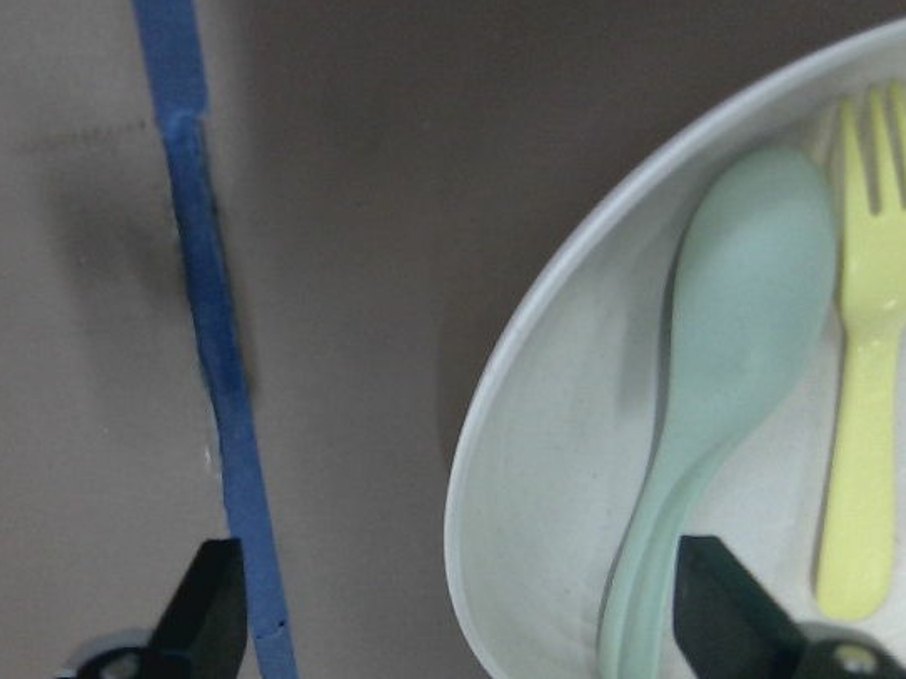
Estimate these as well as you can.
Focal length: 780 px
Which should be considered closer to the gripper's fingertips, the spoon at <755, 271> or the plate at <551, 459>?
The plate
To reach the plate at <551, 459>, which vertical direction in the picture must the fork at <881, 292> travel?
Down
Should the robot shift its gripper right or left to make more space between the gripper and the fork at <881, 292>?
Left
